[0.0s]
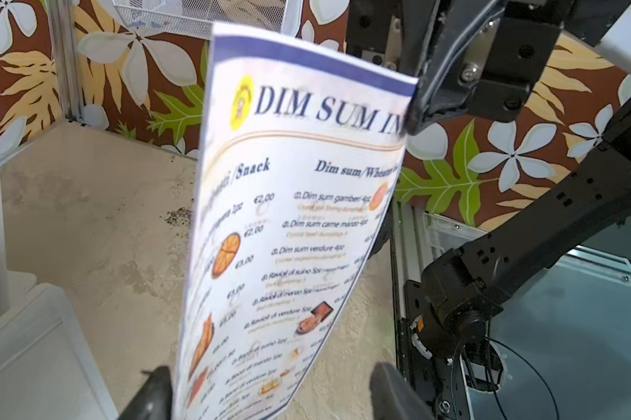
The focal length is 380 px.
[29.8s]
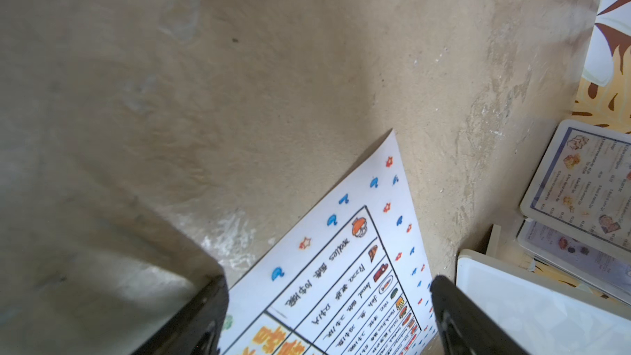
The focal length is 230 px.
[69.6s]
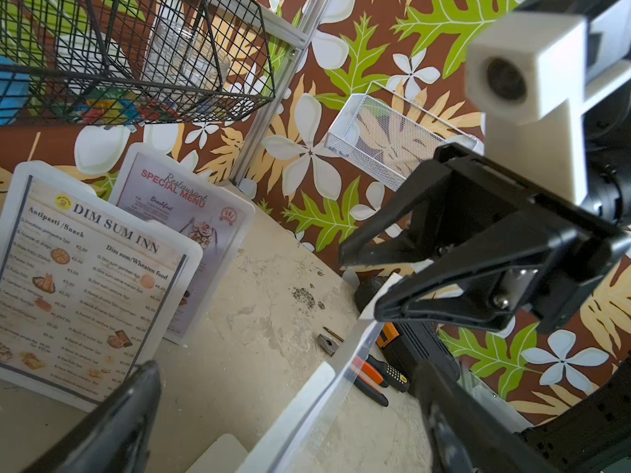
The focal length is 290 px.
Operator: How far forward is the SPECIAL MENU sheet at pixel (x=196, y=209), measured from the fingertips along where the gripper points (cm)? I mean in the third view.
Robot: 26.5
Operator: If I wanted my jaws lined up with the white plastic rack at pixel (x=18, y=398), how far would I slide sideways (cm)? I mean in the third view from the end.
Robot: left: 18.5
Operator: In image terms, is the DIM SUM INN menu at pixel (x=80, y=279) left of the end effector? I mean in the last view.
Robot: Yes
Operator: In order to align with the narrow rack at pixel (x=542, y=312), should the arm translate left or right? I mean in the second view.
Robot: right
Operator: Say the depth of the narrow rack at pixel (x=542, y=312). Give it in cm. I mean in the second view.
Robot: 23.0
